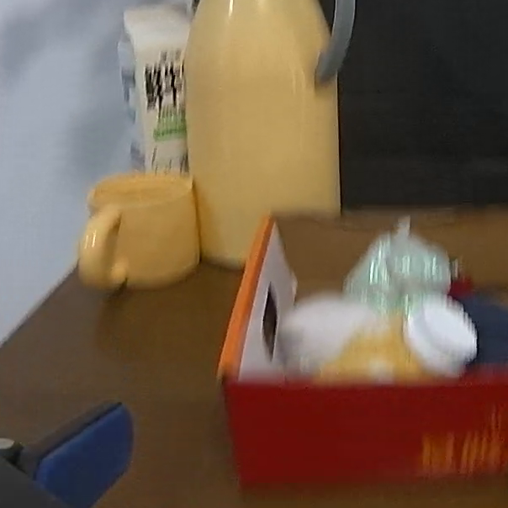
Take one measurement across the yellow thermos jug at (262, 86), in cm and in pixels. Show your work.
True span ≈ 13.1 cm
Opposite edges: (185, 81), (335, 92)
Apparent span = √((335 - 185)² + (92 - 81)²) = 150 px
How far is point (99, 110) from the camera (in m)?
0.784
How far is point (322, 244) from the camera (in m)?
0.485
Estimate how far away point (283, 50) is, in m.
0.501
